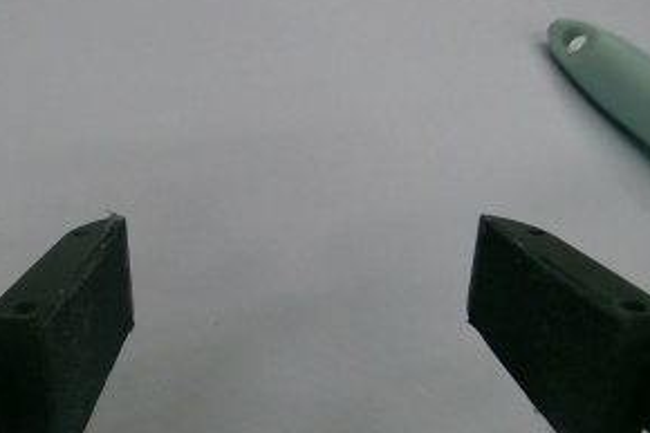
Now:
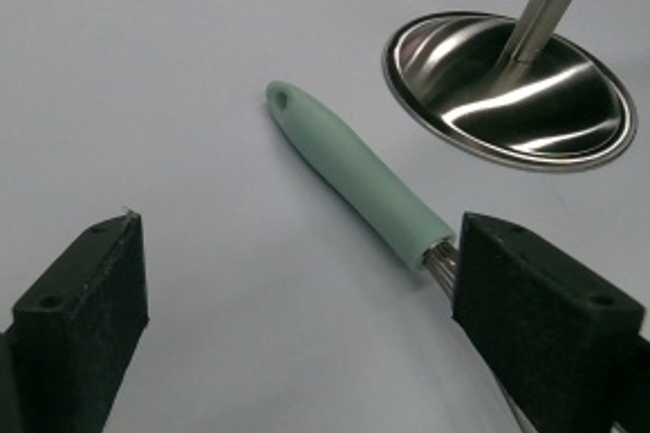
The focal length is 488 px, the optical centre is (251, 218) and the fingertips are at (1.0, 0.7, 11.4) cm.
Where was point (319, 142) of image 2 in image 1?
[628, 84]
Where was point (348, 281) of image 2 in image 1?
out of view
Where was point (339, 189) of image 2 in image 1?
[647, 137]
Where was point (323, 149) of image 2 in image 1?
[634, 91]
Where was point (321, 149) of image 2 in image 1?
[631, 91]
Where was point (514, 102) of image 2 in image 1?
out of view
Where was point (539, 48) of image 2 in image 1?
out of view
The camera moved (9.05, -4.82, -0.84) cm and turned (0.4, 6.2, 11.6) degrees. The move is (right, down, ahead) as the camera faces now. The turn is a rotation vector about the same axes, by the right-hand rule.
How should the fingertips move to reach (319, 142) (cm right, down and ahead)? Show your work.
Match in image 1: (628, 84)
Lens distortion: small
Without the rotation = (628, 84) rotated by (-0.4, -6.2, -11.6) degrees = (519, 34)
Parallax in x = 519 - 319 = 200 px
Pixels from centre = 519 - 251 = 268 px
Depth = (focal length * move right - pixels from centre * move ahead) / parallax = (488 * 9.05 - 268 * (-0.84)) / 200 = (4416.4 - (-225.12)) / 200 = 4641.52 / 200 = 23.2 cm
Right of the camera = (x - centre x) * depth / focal length = (319 - 251) * 23.2 / 488 = 3.2 cm
Down from the camera = (y - centre y) * depth / focal length = (142 - 218) * 23.2 / 488 = -3.6 cm
From the fingertips = (right, down, depth) - fingertips = (3.2, -3.6, 23.2) - (1.0, 0.7, 11.4) = (2.2, -4.3, 11.8) cm
Between the fingers? no
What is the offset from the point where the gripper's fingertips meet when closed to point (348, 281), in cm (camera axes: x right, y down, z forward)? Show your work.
Match in image 1: out of view, so can't triangulate
Depth by eye: about 20.4 cm
Right of the camera = (x - centre x) * depth / focal length = (348 - 251) * 20.4 / 488 = 4.1 cm
Down from the camera = (y - centre y) * depth / focal length = (281 - 218) * 20.4 / 488 = 2.6 cm
From the fingertips = (right, down, depth) - fingertips = (4.1, 2.6, 20.4) - (1.0, 0.7, 11.4) = (3.1, 1.9, 9.0) cm
Between the fingers? no
